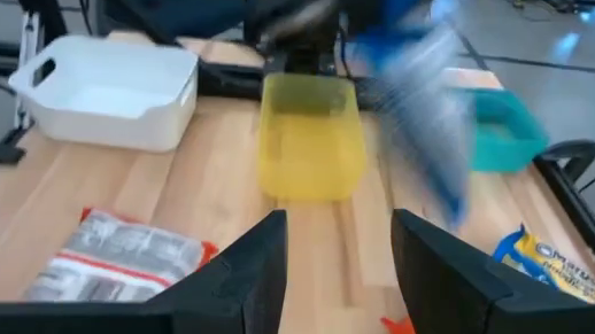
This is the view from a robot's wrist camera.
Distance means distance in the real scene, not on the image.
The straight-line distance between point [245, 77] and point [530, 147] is 43.3 centimeters.
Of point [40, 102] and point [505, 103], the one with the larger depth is point [505, 103].
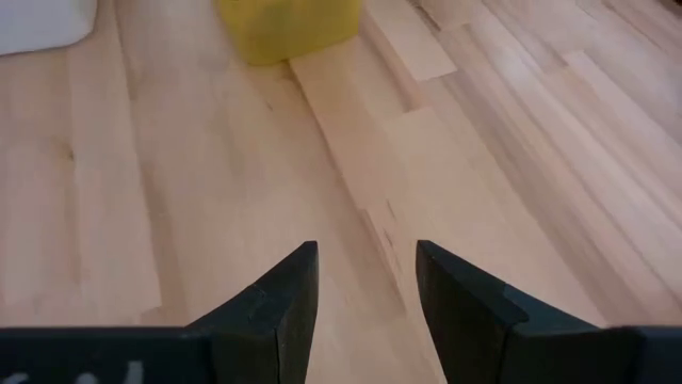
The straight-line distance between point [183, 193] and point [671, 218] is 34.3 centimeters.
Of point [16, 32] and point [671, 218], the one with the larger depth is point [16, 32].
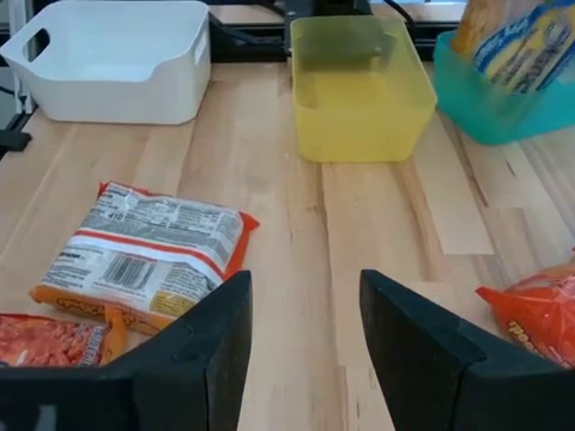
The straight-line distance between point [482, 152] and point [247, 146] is 23.8 centimeters.
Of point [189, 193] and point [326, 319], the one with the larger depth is point [189, 193].
